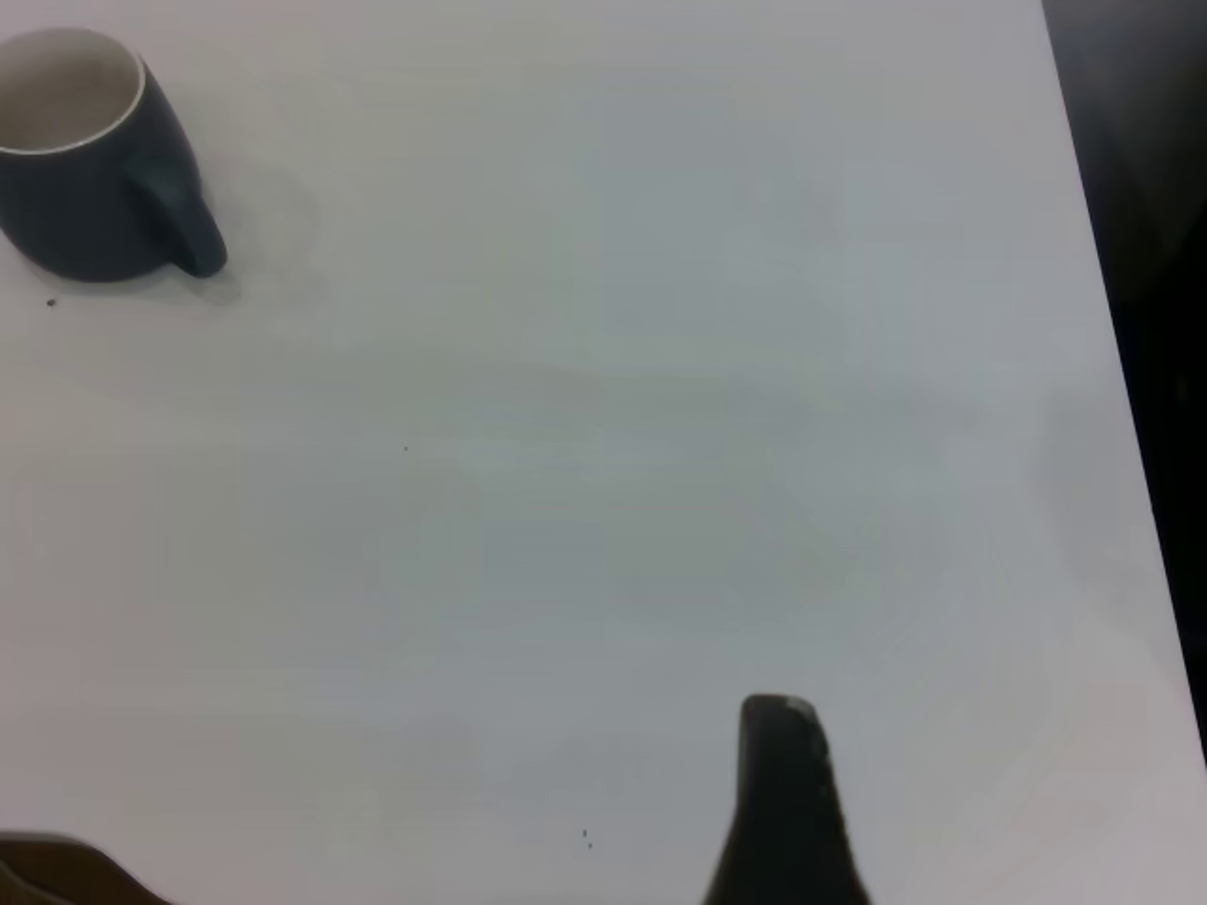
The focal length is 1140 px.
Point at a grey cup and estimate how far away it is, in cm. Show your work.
Position in the image: (85, 178)
Endpoints: (114, 38), (114, 281)
Apparent size = 281 - 38 = 243 px
Real size ≈ 11.1 cm
Distance = focal length · real size / apparent size = 1140 · 11.1 / 243 = 52.1 cm
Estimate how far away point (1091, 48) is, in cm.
89.6
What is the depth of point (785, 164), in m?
0.616
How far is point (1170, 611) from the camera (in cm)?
50.7
